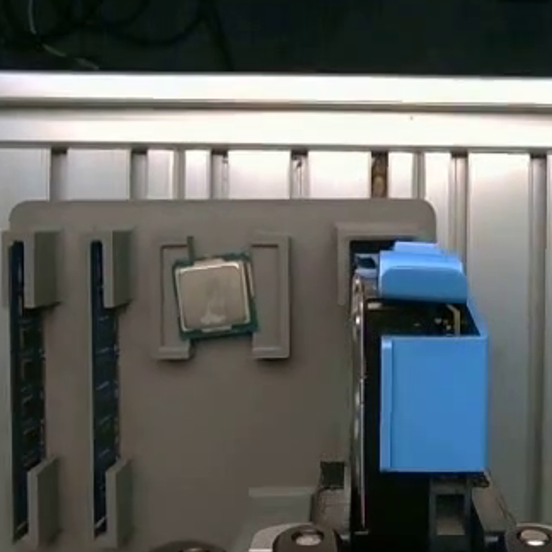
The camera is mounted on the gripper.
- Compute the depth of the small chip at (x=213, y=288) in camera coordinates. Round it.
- 32 cm
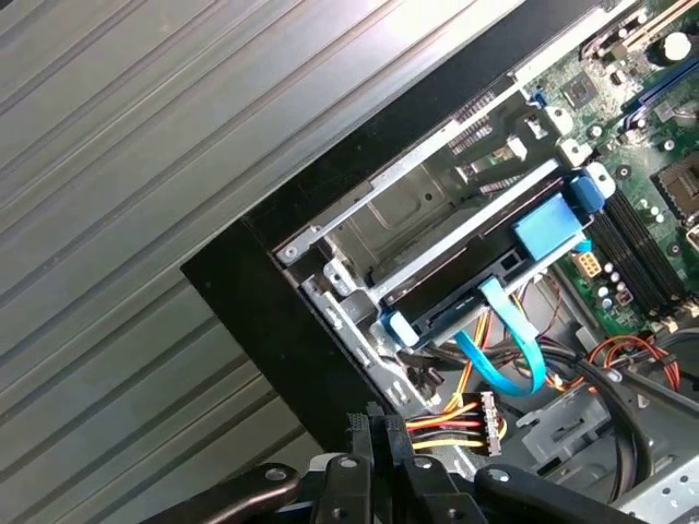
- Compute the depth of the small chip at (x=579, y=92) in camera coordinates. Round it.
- 33 cm
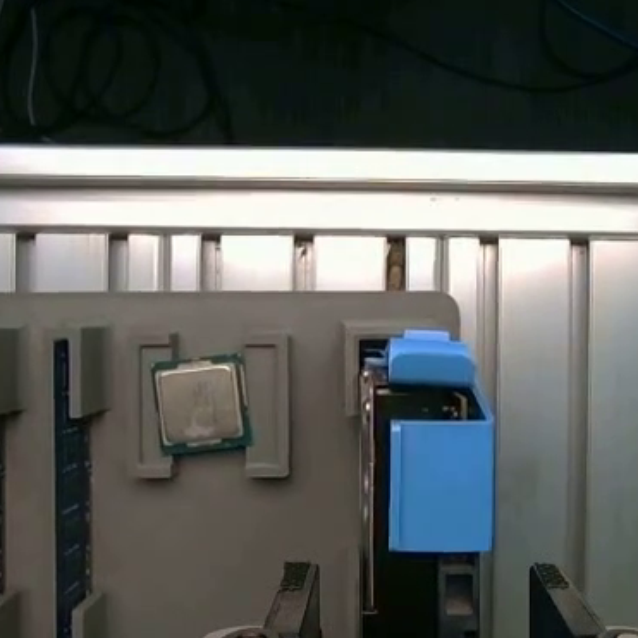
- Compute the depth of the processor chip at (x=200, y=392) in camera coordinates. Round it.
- 27 cm
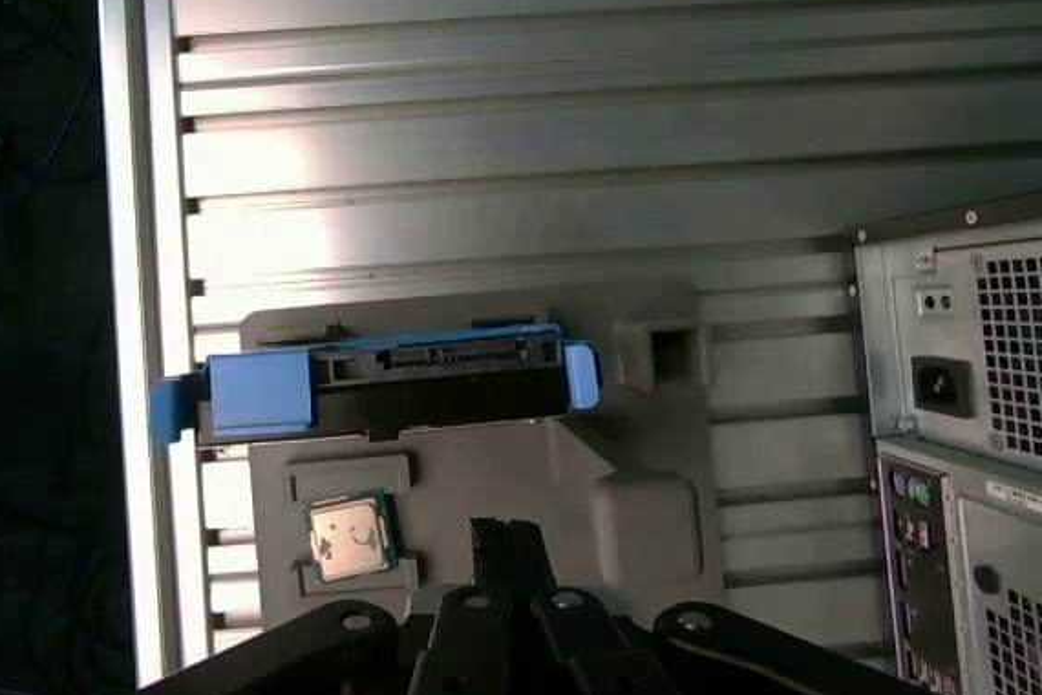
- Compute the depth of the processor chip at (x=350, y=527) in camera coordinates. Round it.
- 33 cm
